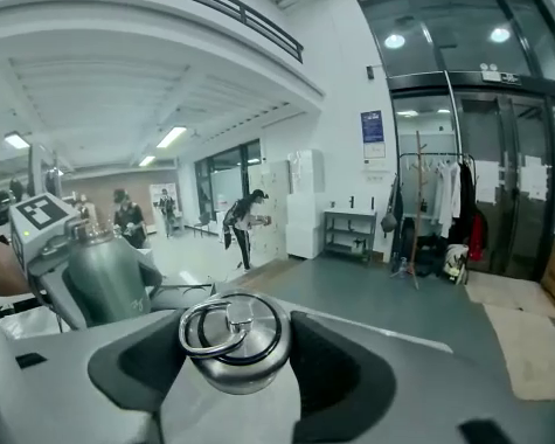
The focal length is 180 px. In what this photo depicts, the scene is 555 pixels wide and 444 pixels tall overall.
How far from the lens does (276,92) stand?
2.174 metres

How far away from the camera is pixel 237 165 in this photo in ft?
15.176

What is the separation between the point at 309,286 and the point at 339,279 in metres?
0.444

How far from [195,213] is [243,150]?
269.0 centimetres

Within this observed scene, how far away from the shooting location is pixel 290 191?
308.0 cm

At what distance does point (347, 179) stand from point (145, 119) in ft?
11.996

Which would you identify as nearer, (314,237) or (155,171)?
(314,237)

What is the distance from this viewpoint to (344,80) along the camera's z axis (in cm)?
242.4

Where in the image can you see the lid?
(231,341)

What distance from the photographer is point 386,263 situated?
8.600 feet

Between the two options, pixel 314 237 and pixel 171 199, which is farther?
pixel 171 199

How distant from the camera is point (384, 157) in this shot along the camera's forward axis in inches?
94.79

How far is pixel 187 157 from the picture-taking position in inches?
197.23

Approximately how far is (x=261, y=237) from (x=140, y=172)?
4.264m

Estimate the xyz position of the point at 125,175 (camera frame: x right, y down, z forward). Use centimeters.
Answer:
(-443.0, -145.4, 395.2)

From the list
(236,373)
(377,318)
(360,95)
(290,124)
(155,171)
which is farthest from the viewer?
(155,171)

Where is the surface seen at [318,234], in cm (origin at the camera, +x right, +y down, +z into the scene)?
(67.0, 19.8, 292.4)

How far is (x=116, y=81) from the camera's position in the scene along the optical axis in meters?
1.191
